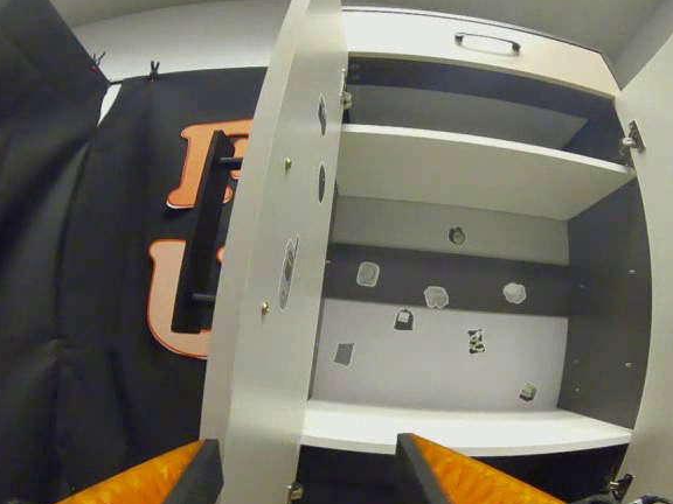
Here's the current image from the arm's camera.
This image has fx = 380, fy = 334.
lens-to-spot at (x=47, y=81) distance: 69.6cm
depth of the spot at (x=340, y=187): 75.7cm
the spot at (x=50, y=131) / the spot at (x=525, y=152) distance: 112.6cm
depth of the spot at (x=67, y=331): 81.5cm
nearer of the spot at (x=525, y=152) and the spot at (x=50, y=131): The spot at (x=525, y=152)
